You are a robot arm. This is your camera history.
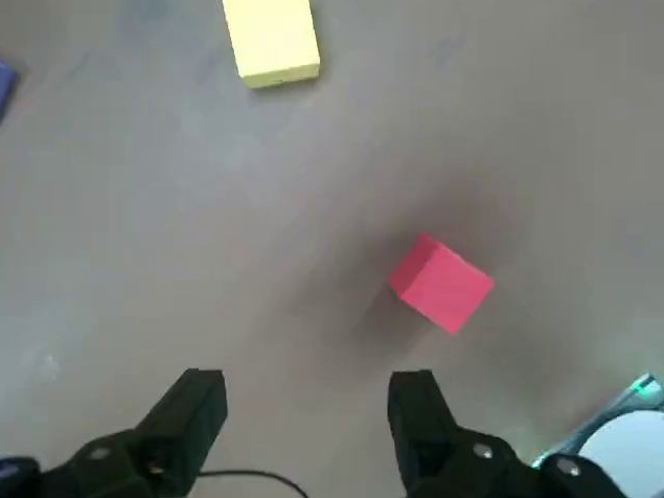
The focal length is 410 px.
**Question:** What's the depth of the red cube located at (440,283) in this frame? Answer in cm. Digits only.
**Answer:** 34.3

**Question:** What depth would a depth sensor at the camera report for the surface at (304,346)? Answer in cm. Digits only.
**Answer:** 41.3

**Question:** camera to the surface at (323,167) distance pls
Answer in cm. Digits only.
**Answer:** 37.5

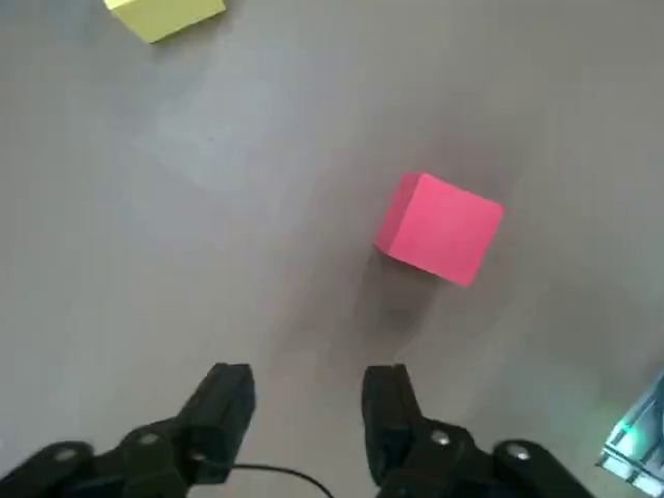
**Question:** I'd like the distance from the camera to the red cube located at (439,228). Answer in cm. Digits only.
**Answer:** 26.2

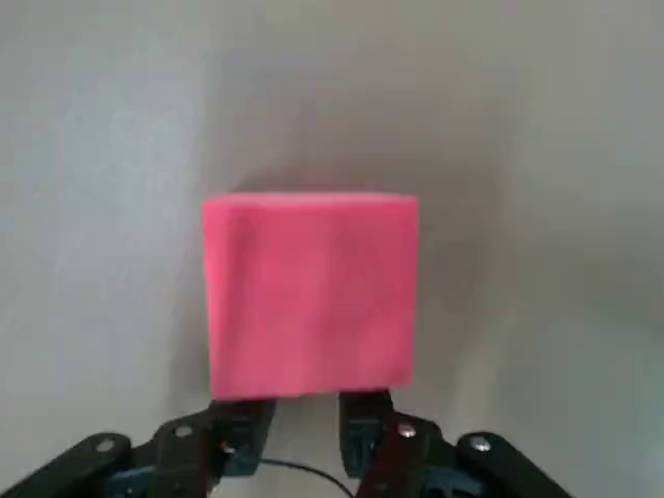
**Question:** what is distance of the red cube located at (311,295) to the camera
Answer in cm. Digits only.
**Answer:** 11.5

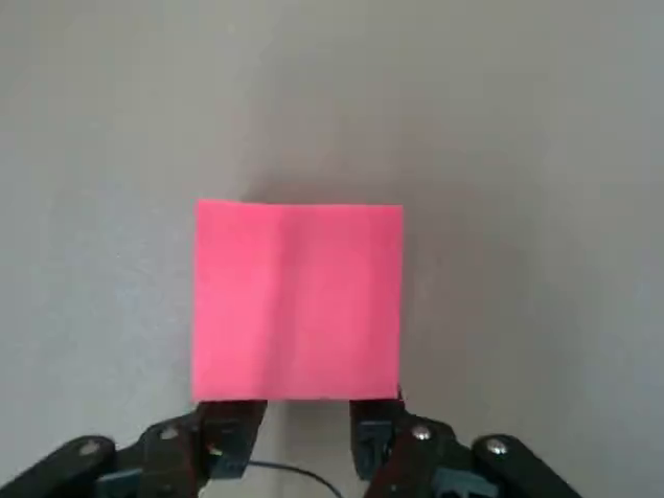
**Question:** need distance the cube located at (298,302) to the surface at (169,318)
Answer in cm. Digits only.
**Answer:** 8.4

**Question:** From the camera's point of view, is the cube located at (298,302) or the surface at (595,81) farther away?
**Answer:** surface at (595,81)

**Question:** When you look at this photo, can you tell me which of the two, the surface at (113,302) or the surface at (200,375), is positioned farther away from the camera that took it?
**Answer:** surface at (113,302)

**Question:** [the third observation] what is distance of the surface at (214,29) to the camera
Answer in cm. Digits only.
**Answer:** 15.5

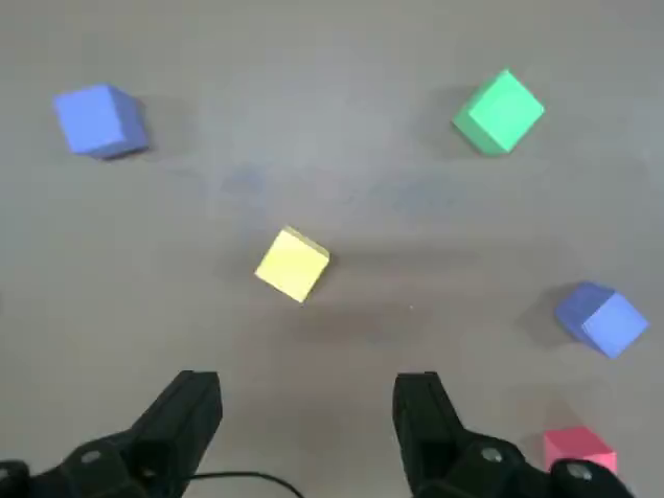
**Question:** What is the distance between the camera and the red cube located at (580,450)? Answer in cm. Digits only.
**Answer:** 49.9

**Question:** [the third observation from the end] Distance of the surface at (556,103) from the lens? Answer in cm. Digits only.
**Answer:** 18.3

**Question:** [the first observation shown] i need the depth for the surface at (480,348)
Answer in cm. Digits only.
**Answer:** 42.6

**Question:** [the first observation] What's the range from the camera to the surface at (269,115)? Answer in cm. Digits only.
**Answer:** 36.3

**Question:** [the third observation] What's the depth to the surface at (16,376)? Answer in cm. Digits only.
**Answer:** 16.1

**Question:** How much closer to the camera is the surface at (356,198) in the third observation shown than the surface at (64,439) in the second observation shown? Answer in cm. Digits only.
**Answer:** 21.1

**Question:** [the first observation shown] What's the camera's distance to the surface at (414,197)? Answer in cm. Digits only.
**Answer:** 38.6

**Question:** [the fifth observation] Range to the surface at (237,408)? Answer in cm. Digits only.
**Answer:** 53.3

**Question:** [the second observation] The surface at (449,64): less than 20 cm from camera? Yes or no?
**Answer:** no

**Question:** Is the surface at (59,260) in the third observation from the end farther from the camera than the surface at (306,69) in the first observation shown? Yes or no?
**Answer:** no

